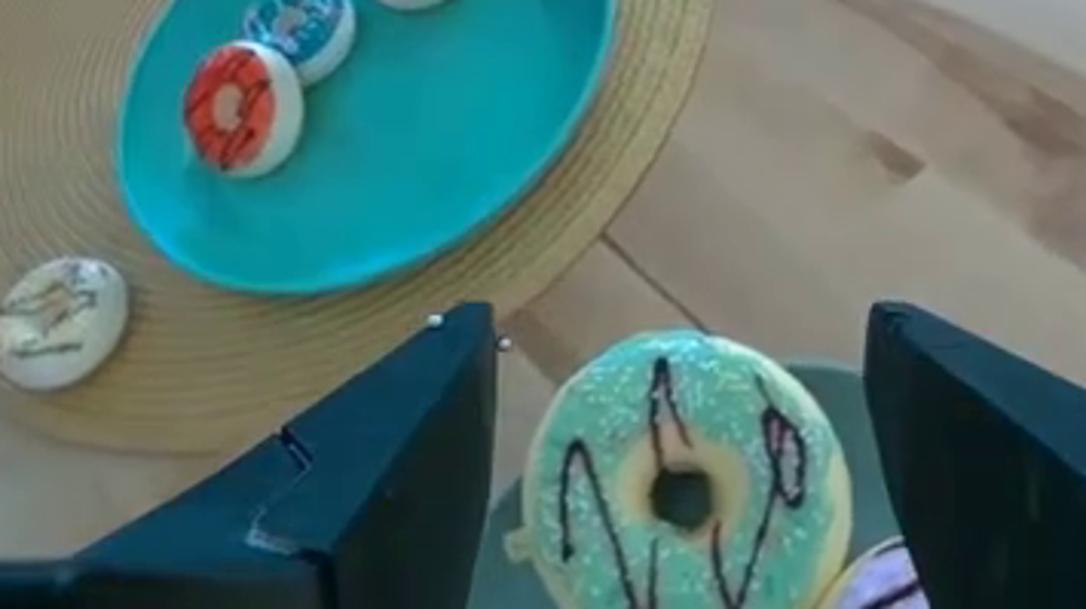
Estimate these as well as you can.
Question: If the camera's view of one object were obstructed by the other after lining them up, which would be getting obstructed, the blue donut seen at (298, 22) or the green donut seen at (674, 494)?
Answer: the blue donut

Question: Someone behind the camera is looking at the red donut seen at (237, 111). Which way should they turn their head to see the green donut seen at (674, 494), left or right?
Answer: right

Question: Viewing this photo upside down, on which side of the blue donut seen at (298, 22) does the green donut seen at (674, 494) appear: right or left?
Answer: left

